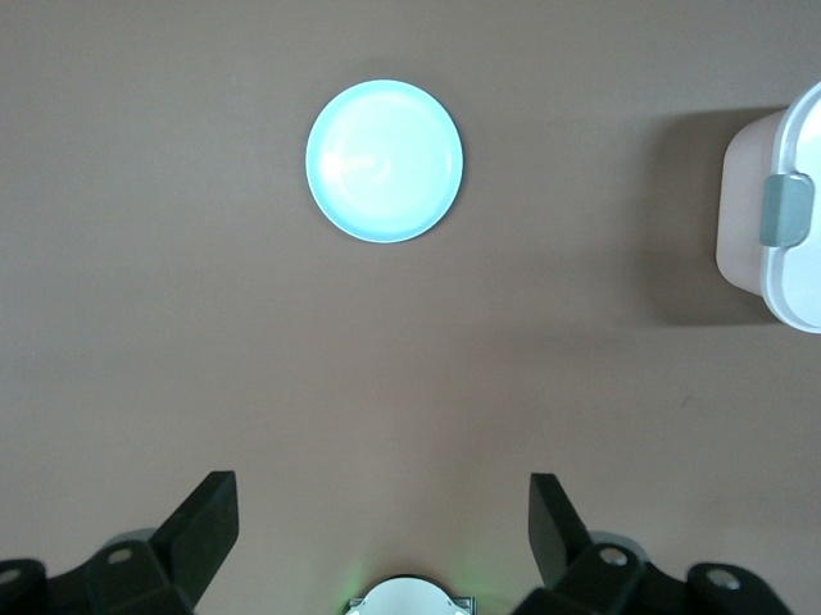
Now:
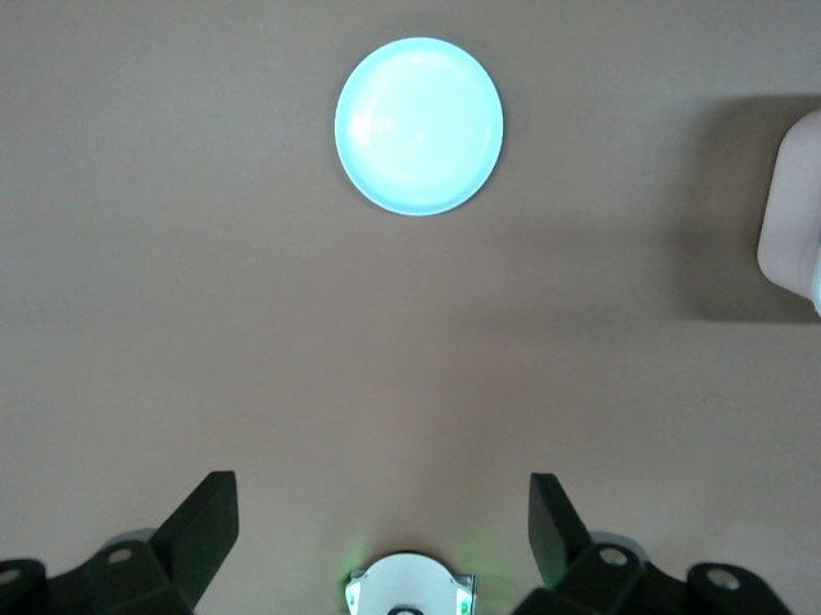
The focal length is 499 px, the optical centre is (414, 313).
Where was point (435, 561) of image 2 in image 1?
[433, 585]
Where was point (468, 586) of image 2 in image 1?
[468, 608]
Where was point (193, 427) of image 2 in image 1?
[187, 460]
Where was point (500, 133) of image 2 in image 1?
[461, 162]
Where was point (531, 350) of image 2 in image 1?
[509, 365]
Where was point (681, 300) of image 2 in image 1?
[649, 307]
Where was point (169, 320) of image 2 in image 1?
[161, 357]
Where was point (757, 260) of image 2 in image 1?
[717, 264]
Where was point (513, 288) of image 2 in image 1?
[486, 307]
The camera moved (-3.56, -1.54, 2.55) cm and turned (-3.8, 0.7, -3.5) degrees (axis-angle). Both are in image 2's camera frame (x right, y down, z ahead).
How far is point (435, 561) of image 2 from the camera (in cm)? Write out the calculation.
Same point in image 1: (433, 585)
Lens distortion: small
With the camera's turn undone = (433, 585) rotated by (3.8, -0.7, 3.5) degrees = (411, 544)
Disparity in x = 411 - 435 = -24 px
Pixels from centre = 411 - 414 = -3 px
Depth = (focal length * move right - pixels from centre * move ahead) / disparity = (499 * (-3.56) - (-3) * 2.55) / (-24) = (-1776.44 - (-7.65)) / (-24) = -1768.79 / (-24) = 73.7 cm
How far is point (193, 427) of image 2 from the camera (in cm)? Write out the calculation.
Same point in image 1: (187, 460)
Lens distortion: small
With the camera's turn undone = (187, 460) rotated by (3.8, -0.7, 3.5) degrees = (176, 411)
Disparity in x = 176 - 193 = -17 px
Pixels from centre = 176 - 414 = -238 px
Depth = (focal length * move right - pixels from centre * move ahead) / disparity = (499 * (-3.56) - (-238) * 2.55) / (-17) = (-1776.44 - (-606.9)) / (-17) = -1169.54 / (-17) = 68.8 cm
